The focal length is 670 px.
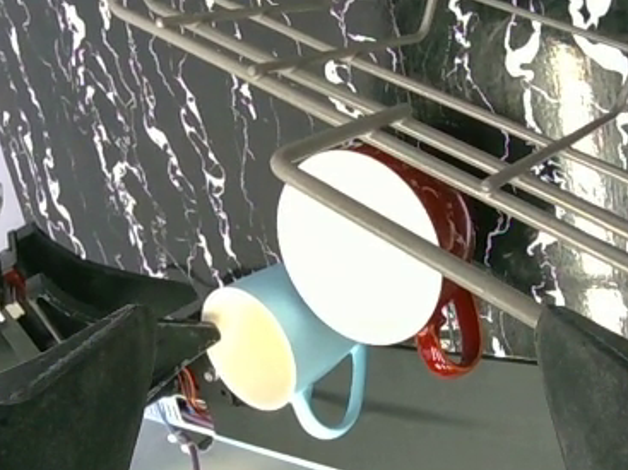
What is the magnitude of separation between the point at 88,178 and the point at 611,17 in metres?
0.54

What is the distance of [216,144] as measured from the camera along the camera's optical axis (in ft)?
1.78

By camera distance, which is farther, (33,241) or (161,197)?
(161,197)

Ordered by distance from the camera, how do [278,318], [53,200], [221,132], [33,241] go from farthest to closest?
[53,200]
[221,132]
[33,241]
[278,318]

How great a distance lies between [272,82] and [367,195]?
10.5cm

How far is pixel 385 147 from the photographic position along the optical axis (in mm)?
232

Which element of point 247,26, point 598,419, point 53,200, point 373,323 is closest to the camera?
point 598,419

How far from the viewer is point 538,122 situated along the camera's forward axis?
35.6cm

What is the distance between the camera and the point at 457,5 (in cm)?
36.7

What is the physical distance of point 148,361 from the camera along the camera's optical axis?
0.487 ft

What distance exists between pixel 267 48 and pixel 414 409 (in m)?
0.28

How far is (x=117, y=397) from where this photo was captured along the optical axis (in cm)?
12.8

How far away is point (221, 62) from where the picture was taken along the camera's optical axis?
27.6 cm

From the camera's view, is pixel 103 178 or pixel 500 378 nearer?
pixel 500 378

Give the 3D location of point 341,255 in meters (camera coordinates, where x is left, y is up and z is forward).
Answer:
(-0.015, -0.011, 0.371)

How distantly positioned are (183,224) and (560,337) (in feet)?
1.66

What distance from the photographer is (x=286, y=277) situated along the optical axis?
1.385 feet

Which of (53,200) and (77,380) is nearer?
(77,380)

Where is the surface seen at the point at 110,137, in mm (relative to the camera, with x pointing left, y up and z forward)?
(192, 92, 644)

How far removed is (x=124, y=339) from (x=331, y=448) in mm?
459

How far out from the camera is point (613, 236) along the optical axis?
1.138 feet

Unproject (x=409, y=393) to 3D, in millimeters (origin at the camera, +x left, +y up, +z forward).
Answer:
(-69, -114, 480)
